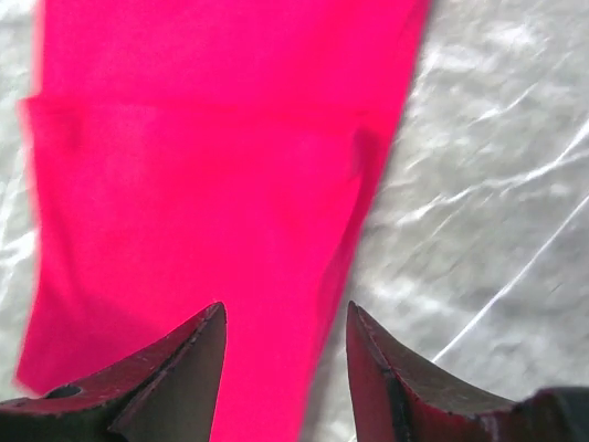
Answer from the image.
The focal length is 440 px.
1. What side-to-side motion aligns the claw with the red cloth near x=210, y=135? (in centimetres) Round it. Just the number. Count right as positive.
-5
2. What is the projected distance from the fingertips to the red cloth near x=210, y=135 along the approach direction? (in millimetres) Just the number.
131
